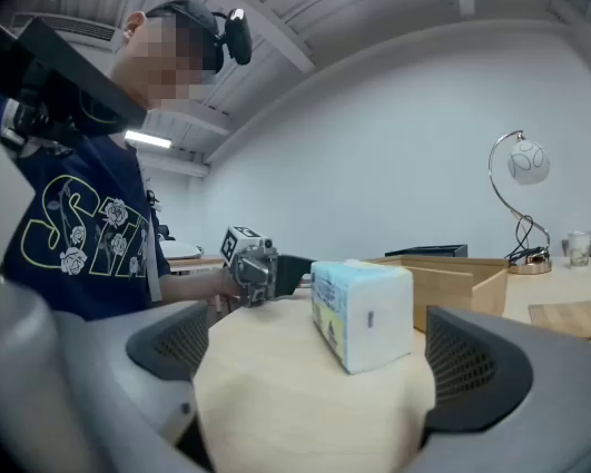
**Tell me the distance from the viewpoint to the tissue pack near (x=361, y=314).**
It's roughly 12 centimetres from the lens.

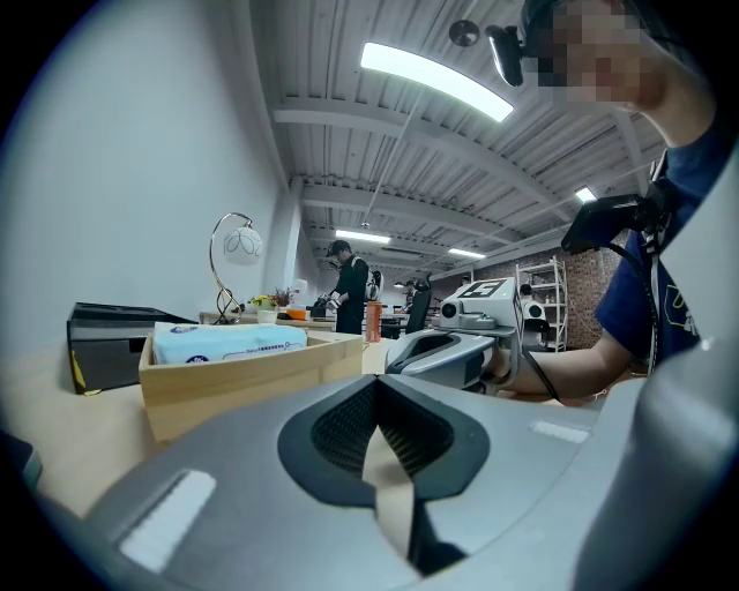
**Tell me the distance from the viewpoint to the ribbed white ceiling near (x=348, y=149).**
It's roughly 202 centimetres from the lens.

